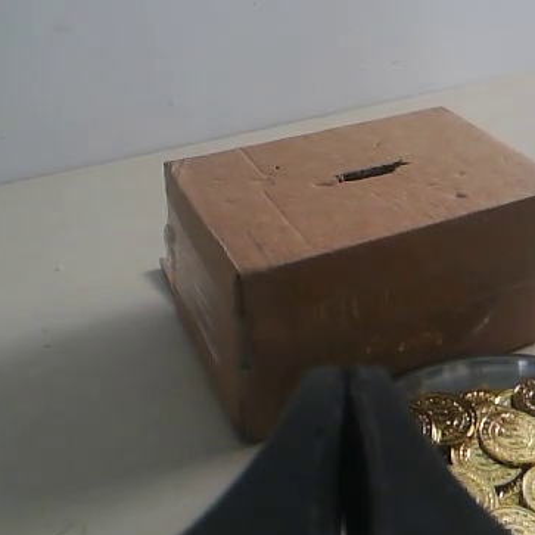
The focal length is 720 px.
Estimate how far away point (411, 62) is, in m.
0.768
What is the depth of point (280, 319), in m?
0.337
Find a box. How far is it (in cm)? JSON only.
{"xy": [395, 243], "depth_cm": 35.1}
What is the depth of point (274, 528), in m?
0.071
